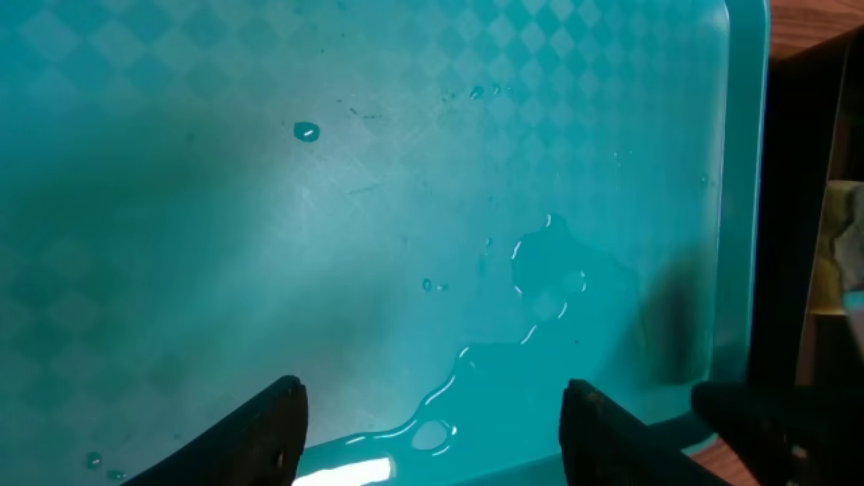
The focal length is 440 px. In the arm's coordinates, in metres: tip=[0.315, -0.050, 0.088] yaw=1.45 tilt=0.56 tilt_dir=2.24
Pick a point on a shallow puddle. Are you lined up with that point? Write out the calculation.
Shallow puddle: at (548, 276)
Spot straight below the gripper: (339, 308)
Gap right in the picture: about 0.108 m
Gap up in the picture: about 0.009 m
Picture right, in the arm's axes = (cos(yaw), sin(yaw)) = (cos(1.45), sin(1.45)) = (0.121, 0.993)
Picture up, in the arm's axes = (-sin(yaw), cos(yaw)) = (-0.993, 0.121)
Move = gap right * picture right + gap up * picture up = 0.108 * (0.121, 0.993) + 0.009 * (-0.993, 0.121) = (0.004, 0.108) m
Goal = tip + move = (0.315, -0.050) + (0.004, 0.108) = (0.319, 0.058) m
Distance to move = sqrt(0.004^2 + 0.108^2) = 0.108 m
Lined up (within 0.02 m)? 0.108 >= 0.02, so no
